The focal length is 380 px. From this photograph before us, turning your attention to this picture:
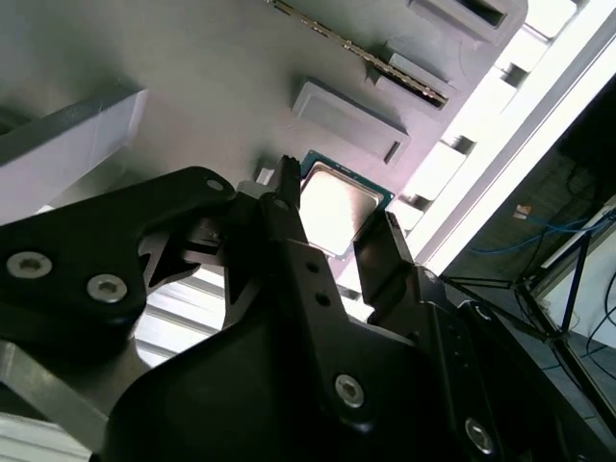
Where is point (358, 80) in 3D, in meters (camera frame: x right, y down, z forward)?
(0.025, -0.071, 0.182)

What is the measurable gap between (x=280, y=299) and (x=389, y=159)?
0.416ft

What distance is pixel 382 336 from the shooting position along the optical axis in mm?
85

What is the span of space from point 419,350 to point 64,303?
72mm

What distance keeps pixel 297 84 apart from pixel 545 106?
0.127m

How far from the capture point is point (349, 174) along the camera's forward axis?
143mm

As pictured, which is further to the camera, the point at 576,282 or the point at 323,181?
the point at 576,282

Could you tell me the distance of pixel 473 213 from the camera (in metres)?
0.226

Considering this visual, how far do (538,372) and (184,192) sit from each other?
10.1cm

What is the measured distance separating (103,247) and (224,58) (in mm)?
135

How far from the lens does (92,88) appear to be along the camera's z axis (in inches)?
7.37

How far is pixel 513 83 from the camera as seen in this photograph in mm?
188

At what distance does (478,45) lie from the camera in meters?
0.172

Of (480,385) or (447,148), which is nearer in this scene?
(480,385)

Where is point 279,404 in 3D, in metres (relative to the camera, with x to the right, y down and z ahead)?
(-0.005, 0.029, 0.063)

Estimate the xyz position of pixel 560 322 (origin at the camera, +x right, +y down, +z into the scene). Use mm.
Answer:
(826, 307, 1227)

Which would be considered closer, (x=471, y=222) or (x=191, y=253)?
(x=191, y=253)

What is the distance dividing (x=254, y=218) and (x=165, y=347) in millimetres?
230

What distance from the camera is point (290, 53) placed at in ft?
0.578

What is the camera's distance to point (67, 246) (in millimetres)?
70

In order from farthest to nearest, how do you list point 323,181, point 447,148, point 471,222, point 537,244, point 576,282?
1. point 537,244
2. point 576,282
3. point 471,222
4. point 447,148
5. point 323,181

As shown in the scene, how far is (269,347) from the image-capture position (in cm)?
7.2

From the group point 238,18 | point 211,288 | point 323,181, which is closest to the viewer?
point 323,181
